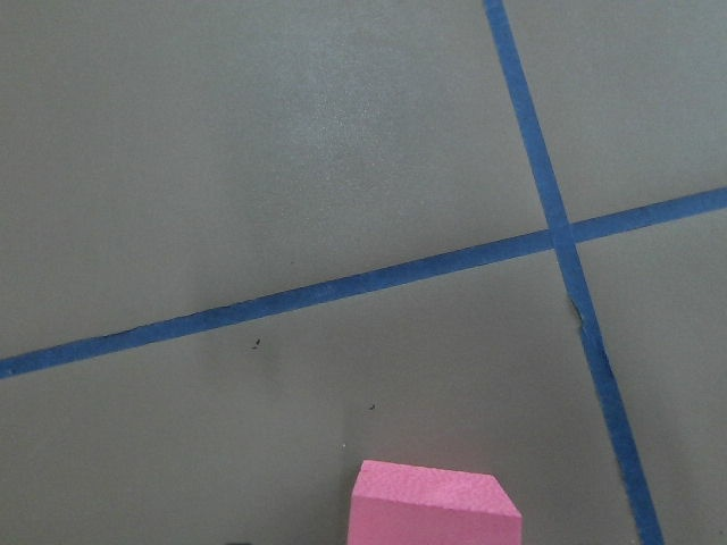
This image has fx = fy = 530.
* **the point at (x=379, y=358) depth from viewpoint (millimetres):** 255
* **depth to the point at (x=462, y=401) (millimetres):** 249
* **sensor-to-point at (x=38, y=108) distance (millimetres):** 290
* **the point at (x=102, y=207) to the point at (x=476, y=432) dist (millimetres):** 222
